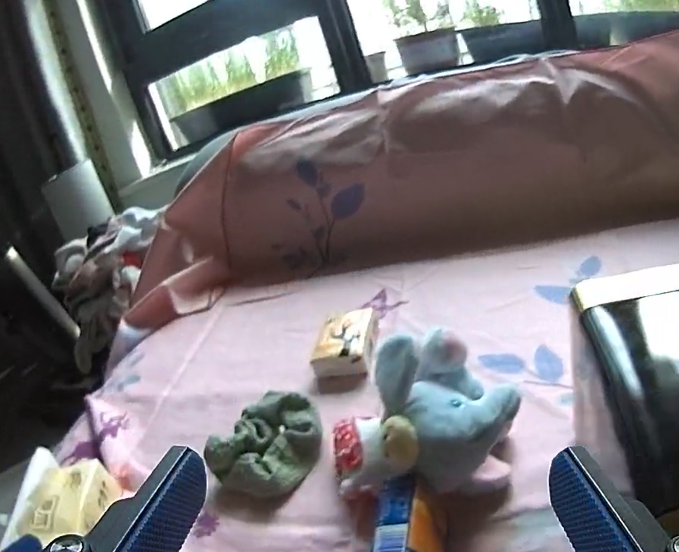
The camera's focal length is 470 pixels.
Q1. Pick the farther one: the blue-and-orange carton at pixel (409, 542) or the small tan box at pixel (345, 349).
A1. small tan box

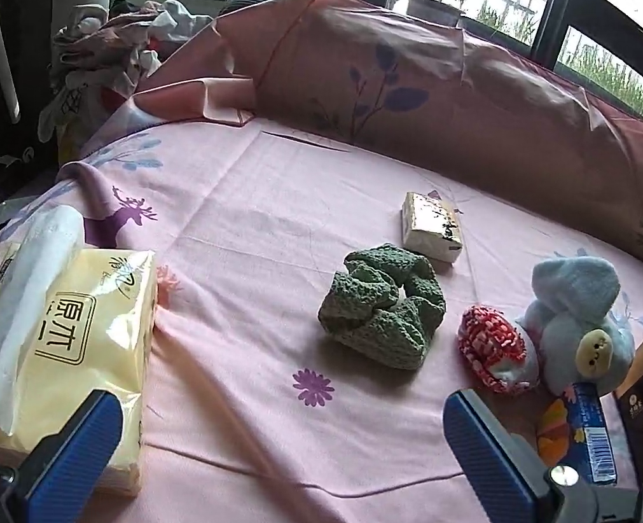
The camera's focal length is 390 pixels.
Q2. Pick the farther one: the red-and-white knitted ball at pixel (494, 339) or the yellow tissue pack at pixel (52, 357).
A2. red-and-white knitted ball

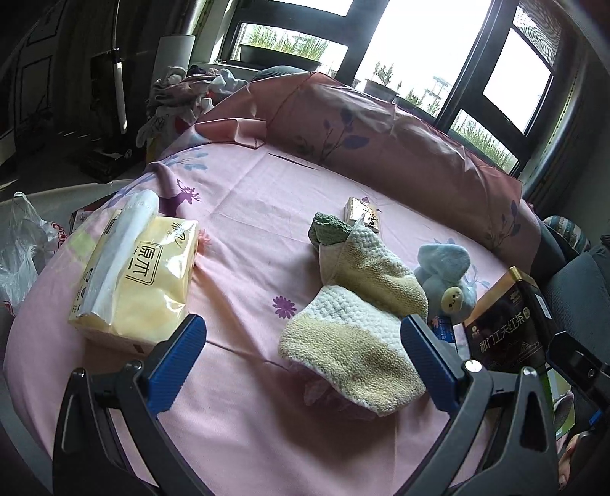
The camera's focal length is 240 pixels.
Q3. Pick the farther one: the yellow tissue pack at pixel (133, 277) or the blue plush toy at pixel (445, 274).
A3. blue plush toy

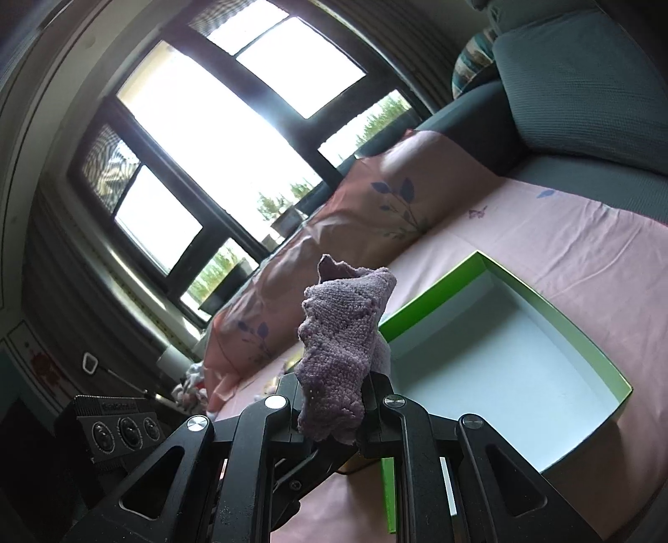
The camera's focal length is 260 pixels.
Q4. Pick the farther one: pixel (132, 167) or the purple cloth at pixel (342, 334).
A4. pixel (132, 167)

